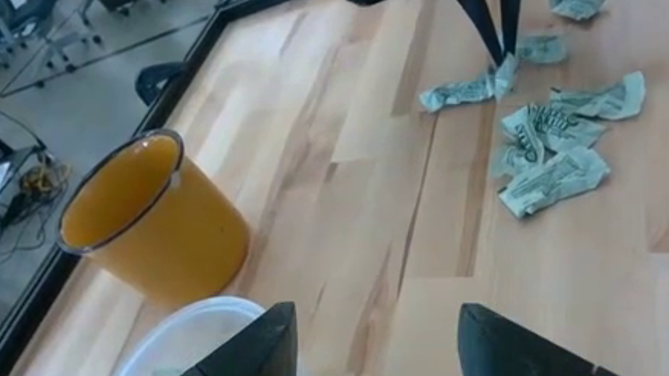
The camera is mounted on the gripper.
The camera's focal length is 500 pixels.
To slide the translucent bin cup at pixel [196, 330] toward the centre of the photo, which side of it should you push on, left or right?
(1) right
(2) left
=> (2)
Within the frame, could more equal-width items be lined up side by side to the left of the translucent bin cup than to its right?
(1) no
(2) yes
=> (1)
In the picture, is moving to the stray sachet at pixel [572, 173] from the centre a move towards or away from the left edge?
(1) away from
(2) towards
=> (1)
